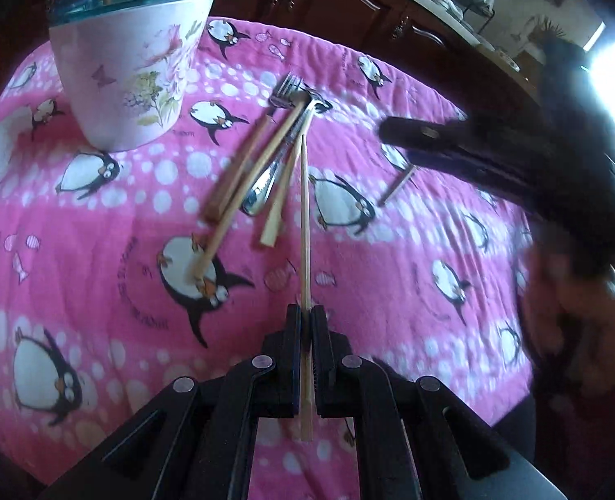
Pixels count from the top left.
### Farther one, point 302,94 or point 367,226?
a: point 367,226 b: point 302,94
b

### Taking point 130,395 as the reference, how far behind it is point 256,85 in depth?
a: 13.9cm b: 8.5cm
a

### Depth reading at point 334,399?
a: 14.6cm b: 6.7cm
b

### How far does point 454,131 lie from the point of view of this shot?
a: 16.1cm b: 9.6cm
b

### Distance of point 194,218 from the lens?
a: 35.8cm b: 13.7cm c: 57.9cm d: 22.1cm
b

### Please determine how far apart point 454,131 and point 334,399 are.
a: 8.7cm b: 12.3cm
b

